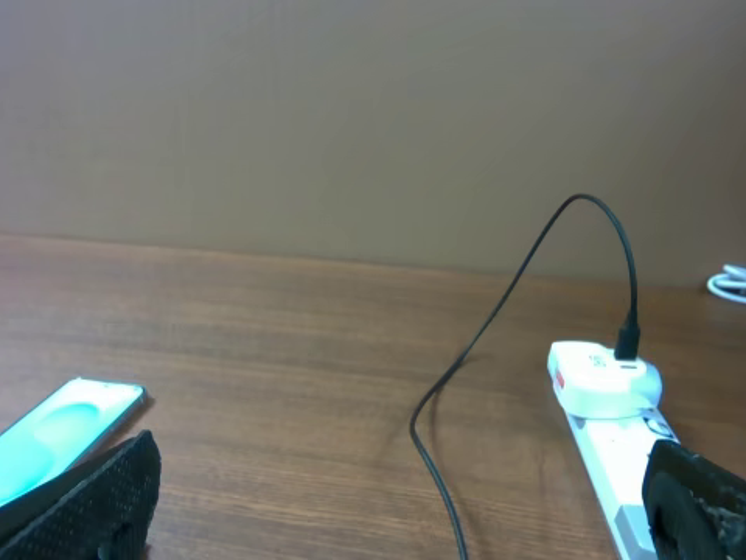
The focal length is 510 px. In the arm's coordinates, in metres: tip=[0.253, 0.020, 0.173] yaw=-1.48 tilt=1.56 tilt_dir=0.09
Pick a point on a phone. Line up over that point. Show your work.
Phone: at (70, 422)
Spot straight below the gripper: below the picture
Error right in the picture ≈ -0.227 m
Error up in the picture ≈ 0.204 m
Picture right, in the arm's axes = (cos(yaw), sin(yaw)) = (cos(-1.48), sin(-1.48)) = (0.091, -0.996)
Picture up, in the arm's axes = (-sin(yaw), cos(yaw)) = (0.996, 0.091)
Move = error right · picture right + error up · picture up = -0.227 · (0.091, -0.996) + 0.204 · (0.996, 0.091) = (0.183, 0.245) m
Target = tip + move = (0.253, 0.020) + (0.183, 0.245) = (0.436, 0.265) m
Distance to move = √(0.183² + 0.245²) = 0.306 m
Lined up before moving (within 0.02 m)? 0.306 ≥ 0.02, so no
